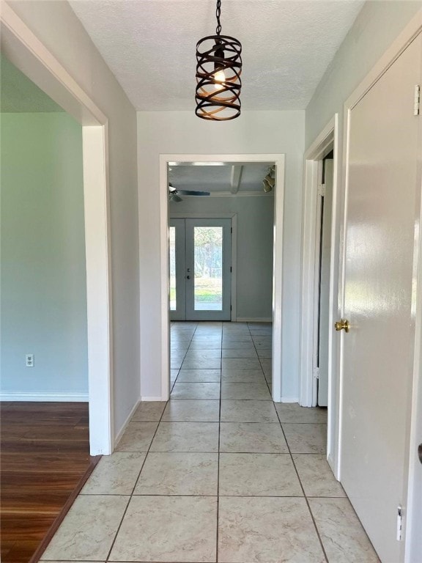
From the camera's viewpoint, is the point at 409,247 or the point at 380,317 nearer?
the point at 409,247

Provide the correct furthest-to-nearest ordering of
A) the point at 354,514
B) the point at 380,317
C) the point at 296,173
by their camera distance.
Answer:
1. the point at 296,173
2. the point at 354,514
3. the point at 380,317

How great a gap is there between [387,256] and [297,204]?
5.32ft

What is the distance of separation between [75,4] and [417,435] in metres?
2.30

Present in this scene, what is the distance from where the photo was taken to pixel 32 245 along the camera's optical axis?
9.41ft

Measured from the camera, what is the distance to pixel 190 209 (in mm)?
6406

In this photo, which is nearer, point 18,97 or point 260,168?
point 18,97

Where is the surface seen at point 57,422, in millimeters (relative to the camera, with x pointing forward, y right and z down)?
(2590, -1189, 1092)

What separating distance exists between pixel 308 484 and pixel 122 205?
7.03ft

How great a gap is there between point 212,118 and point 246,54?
0.93 meters

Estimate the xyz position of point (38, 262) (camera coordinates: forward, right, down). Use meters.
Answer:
(2.88, -1.48, -0.17)

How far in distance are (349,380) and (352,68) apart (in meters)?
1.62

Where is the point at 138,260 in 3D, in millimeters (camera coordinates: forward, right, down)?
(2867, -625, -179)

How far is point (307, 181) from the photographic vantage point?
2.70 metres

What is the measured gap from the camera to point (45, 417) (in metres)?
2.67

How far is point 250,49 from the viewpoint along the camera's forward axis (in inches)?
76.5

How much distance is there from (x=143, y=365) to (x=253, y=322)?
3.77m

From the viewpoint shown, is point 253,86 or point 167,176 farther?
point 167,176

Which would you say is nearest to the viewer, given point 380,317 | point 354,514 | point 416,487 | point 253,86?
point 416,487

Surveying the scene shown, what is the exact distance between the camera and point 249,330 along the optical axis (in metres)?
5.76

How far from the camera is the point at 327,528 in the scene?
157cm

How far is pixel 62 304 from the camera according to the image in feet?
9.53

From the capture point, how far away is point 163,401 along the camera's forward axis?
2.97 m
